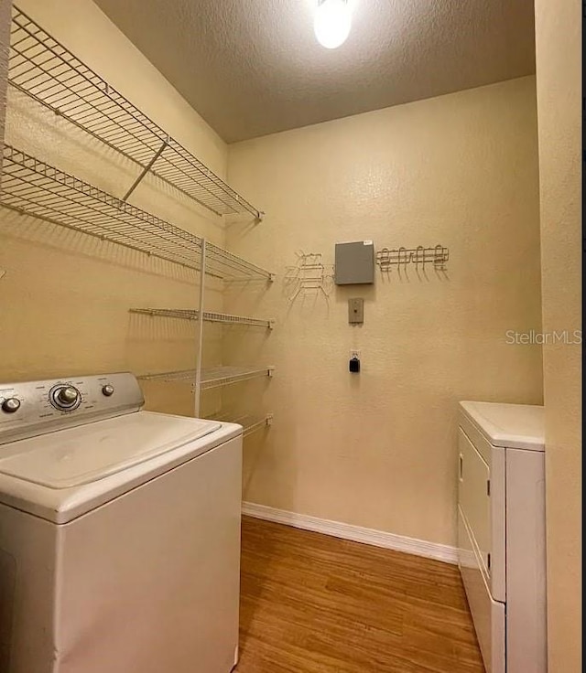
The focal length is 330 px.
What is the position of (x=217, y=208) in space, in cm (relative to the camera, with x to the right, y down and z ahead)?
(-51, -87, 223)

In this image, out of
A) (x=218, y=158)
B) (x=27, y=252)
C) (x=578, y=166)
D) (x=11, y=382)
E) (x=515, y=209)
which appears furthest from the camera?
(x=218, y=158)

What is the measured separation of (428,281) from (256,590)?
1.82 m

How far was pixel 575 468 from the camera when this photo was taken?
80 cm

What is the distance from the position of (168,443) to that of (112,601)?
1.17 feet

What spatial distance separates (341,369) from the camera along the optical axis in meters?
2.03

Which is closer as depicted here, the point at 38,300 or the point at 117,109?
the point at 38,300

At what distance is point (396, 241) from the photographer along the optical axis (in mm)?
1936

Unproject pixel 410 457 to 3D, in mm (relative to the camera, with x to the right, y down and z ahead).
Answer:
(678, 699, 1890)

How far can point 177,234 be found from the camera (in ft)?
5.26

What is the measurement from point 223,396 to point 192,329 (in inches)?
22.2

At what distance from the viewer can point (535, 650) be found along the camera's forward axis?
1018 millimetres

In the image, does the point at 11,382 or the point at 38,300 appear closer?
the point at 11,382

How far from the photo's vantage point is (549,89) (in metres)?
1.00

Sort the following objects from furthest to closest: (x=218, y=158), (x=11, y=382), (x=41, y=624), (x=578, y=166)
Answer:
1. (x=218, y=158)
2. (x=11, y=382)
3. (x=578, y=166)
4. (x=41, y=624)

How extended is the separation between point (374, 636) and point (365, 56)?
2620mm

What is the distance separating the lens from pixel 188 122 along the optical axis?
1.95 metres

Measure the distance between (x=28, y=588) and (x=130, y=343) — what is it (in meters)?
1.10

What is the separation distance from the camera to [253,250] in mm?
2268

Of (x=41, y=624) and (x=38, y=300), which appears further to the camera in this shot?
(x=38, y=300)

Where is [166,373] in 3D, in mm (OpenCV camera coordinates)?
(-674, 197, 1743)

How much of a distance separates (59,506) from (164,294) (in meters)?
1.33

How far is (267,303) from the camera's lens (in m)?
2.23
